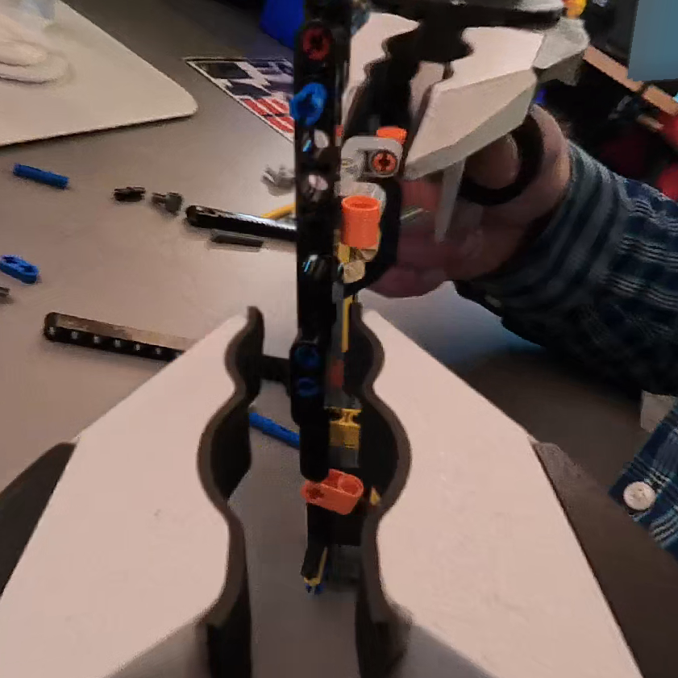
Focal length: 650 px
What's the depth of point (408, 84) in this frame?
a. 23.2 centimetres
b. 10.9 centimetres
a. 23.2 centimetres
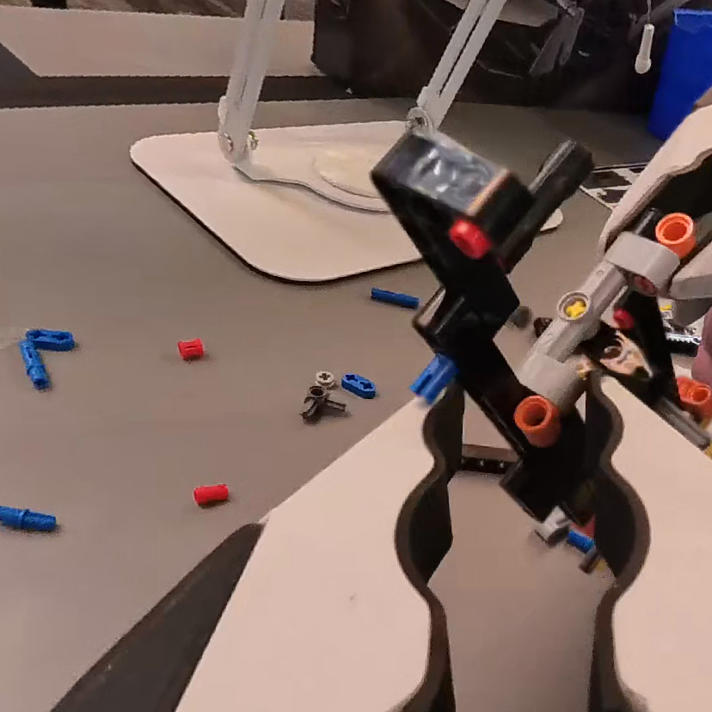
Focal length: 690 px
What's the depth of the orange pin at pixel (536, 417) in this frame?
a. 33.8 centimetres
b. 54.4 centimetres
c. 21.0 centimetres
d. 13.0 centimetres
d. 13.0 centimetres
